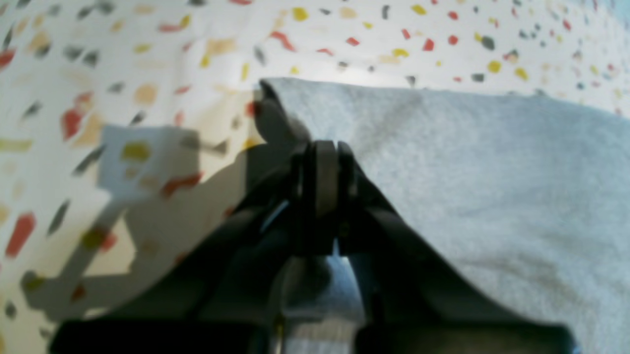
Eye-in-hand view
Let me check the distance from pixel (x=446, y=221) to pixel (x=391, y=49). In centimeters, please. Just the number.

13.1

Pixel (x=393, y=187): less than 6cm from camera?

No

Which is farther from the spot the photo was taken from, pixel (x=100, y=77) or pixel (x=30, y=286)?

pixel (x=100, y=77)

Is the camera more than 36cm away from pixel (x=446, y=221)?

No

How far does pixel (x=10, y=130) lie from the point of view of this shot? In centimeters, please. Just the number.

12.6

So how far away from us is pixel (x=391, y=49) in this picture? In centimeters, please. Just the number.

20.0

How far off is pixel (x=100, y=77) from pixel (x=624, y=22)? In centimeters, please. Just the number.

49.3

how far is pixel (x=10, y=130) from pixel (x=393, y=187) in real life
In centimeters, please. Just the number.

19.9

